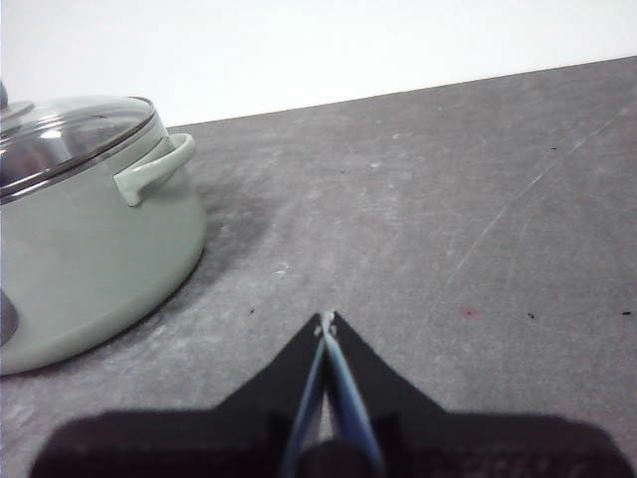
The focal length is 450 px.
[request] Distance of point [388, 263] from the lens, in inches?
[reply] 14.1 inches, roughly.
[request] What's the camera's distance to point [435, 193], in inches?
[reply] Somewhere near 17.1 inches.
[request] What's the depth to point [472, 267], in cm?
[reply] 33.2 centimeters.
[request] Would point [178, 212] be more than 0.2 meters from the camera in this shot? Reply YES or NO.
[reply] YES
